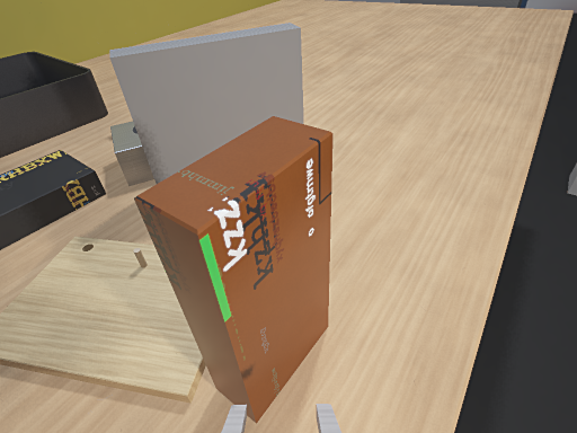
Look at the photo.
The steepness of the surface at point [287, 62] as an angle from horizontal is 90°.
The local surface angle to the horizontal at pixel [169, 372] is 0°.
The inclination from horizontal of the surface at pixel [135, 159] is 90°.
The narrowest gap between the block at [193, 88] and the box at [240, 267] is 6 inches.
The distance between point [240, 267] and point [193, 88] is 8 inches.
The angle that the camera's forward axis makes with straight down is 50°.
